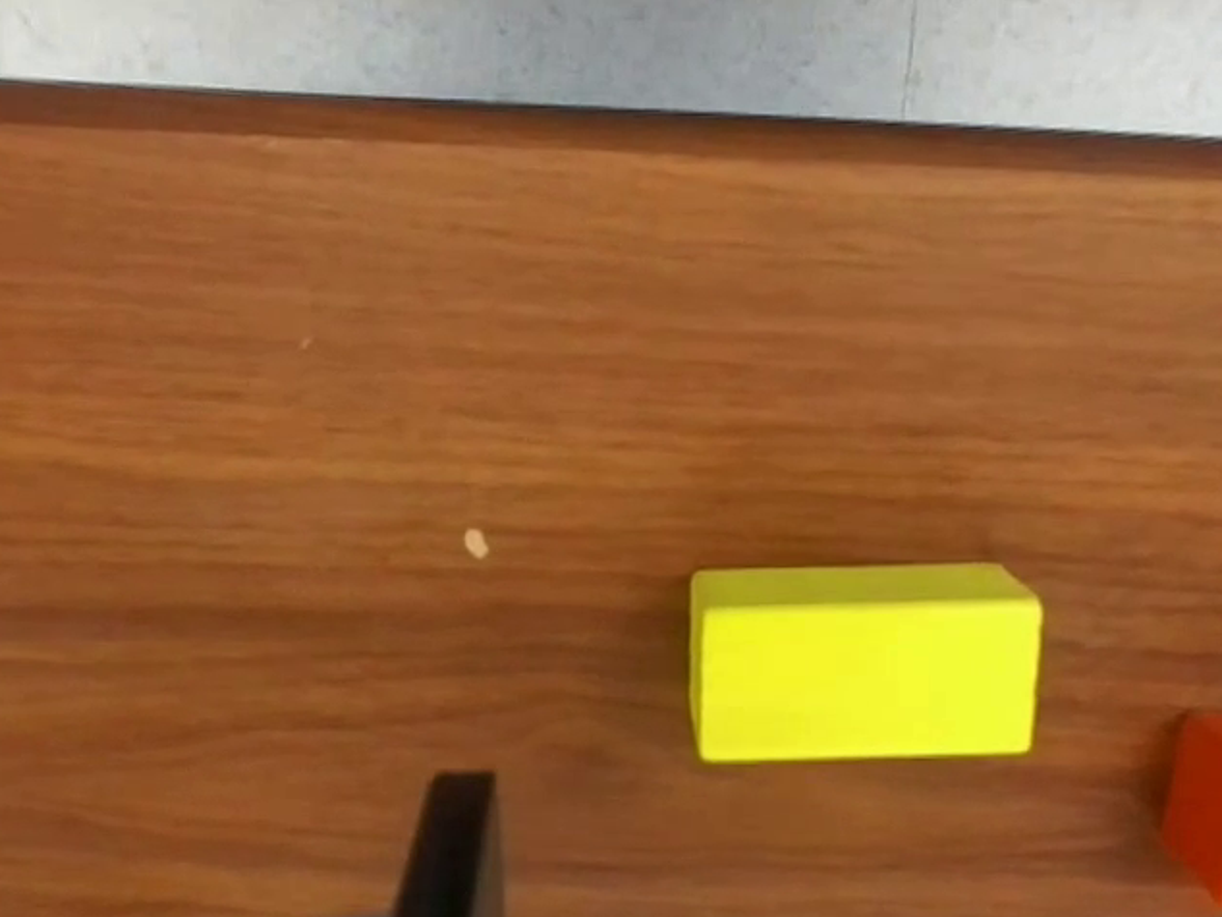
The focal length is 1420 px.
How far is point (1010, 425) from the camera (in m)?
0.269
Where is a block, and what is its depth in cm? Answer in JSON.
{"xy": [863, 672], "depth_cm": 25.3}
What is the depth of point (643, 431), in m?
0.267
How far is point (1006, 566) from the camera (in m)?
0.278
